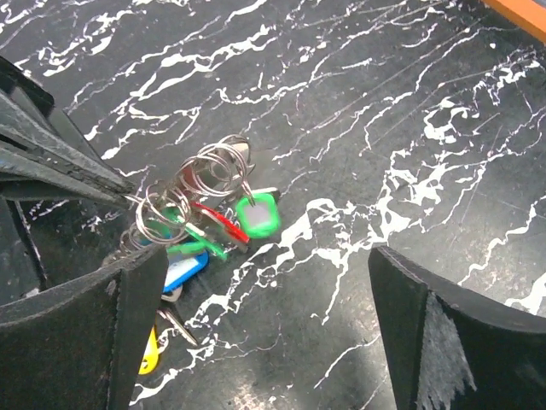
Prompt: Compute the depth of the spot at pixel (375, 372) in camera coordinates. Answer in cm. Roughly is fine. Use a full sentence.
Response: The z-distance from the camera to the spot at pixel (375, 372) is 23 cm.

Prompt: Say how far the spot at pixel (458, 307) is from the spot at pixel (252, 298). Answer in cm. Roughly is fine. Use a full sentence.
Response: The estimated distance from the spot at pixel (252, 298) to the spot at pixel (458, 307) is 19 cm.

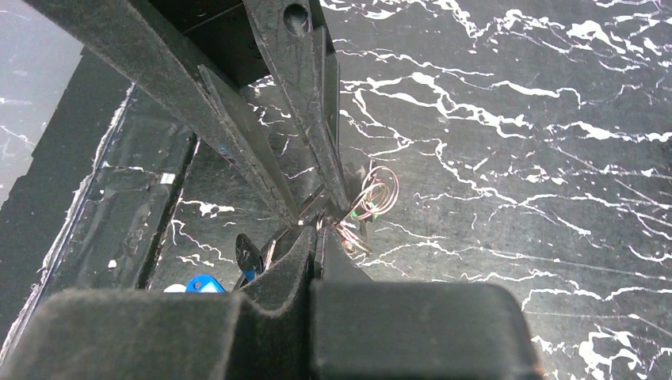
Prompt: Compute the depth of the spot at pixel (238, 355) in camera coordinates. Answer in cm. Roughly is fine. Use a full sentence.
Response: The z-distance from the camera to the spot at pixel (238, 355) is 4 cm.

Prompt: Say how far the spot at pixel (109, 169) is from the spot at pixel (238, 355). Answer in cm. Roughly is fine. Use a full sentence.
Response: The estimated distance from the spot at pixel (238, 355) to the spot at pixel (109, 169) is 29 cm.

